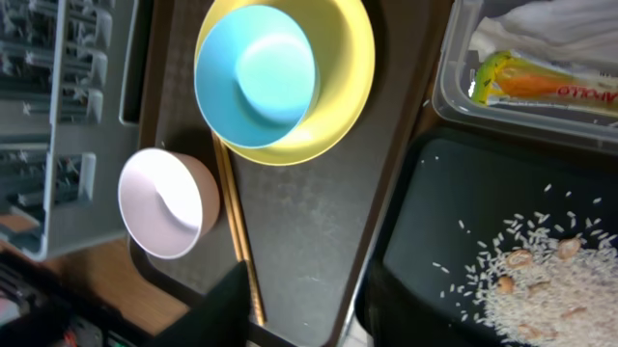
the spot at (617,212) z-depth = 0.227 meters
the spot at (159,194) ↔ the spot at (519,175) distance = 0.377 meters
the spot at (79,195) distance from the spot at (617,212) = 0.495 meters
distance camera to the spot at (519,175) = 0.246 meters
